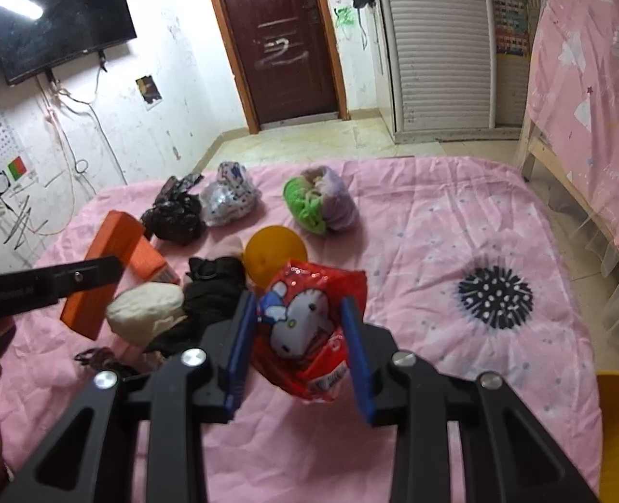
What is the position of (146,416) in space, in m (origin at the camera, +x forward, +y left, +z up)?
(0.063, 0.044, -0.046)

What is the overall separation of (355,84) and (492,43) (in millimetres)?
1209

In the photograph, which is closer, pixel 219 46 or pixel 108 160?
pixel 108 160

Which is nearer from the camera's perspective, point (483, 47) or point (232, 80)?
point (483, 47)

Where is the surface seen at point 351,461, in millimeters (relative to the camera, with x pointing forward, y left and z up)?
(112, -21, -98)

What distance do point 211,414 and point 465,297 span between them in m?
0.154

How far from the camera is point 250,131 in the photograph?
8.274 ft

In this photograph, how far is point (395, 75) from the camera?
1569 mm

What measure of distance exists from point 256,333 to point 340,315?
33 millimetres

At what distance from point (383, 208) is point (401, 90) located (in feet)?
5.941

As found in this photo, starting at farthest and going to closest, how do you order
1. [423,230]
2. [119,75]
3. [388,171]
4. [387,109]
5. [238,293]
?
[387,109], [119,75], [388,171], [423,230], [238,293]

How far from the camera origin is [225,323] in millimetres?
97

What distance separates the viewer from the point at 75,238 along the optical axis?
30.5cm

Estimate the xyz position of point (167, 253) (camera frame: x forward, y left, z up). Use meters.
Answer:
(0.247, 0.128, -0.003)

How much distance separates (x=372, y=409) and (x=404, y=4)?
1.964 m

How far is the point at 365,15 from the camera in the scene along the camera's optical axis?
5.202 feet

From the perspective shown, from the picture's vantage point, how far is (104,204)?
35.3cm

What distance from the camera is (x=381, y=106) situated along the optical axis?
211.3 centimetres

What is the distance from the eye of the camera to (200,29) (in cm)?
184.1

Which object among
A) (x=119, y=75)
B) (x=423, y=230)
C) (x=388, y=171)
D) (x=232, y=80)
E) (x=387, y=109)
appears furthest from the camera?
(x=232, y=80)

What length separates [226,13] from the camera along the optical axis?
1796 millimetres

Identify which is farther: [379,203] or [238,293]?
[379,203]

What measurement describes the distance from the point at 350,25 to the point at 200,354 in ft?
8.207
